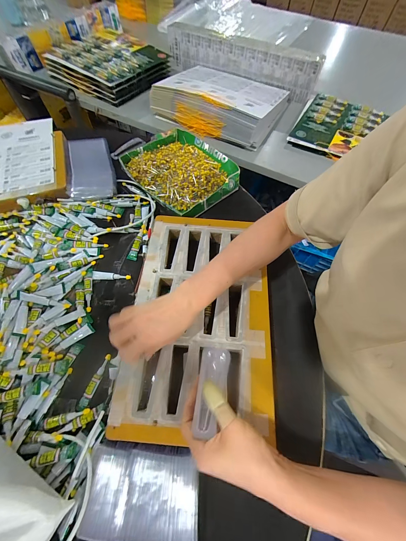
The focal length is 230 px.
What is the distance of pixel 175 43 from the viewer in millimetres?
794

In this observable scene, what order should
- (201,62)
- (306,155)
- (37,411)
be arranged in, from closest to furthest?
1. (37,411)
2. (306,155)
3. (201,62)

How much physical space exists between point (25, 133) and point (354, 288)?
2.584 ft

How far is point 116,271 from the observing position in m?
0.450

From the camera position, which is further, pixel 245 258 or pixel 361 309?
pixel 245 258

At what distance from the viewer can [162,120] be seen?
0.699m

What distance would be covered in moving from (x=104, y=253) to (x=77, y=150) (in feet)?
0.985

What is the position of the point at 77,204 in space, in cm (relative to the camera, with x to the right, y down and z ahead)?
(-28.1, -14.6, 50.5)

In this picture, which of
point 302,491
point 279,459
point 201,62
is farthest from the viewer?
point 201,62

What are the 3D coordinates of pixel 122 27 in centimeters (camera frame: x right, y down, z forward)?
(-32.5, -98.6, 92.1)

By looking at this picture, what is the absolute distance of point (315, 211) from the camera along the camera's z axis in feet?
0.937

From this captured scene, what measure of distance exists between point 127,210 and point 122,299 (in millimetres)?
222

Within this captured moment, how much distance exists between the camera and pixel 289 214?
0.338 metres

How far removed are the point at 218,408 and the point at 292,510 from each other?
4.09 inches

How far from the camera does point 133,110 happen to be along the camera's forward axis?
69.7 centimetres

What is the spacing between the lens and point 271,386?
332 millimetres

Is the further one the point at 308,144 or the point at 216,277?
the point at 308,144

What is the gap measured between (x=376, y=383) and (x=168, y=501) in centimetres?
30.3

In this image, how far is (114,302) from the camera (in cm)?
42.3

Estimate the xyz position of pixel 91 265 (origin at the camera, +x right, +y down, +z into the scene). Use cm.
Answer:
(-21.9, -1.1, 44.4)

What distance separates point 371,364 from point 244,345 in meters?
0.172

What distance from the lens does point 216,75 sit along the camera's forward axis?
0.762 meters

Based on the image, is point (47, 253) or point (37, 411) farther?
point (47, 253)
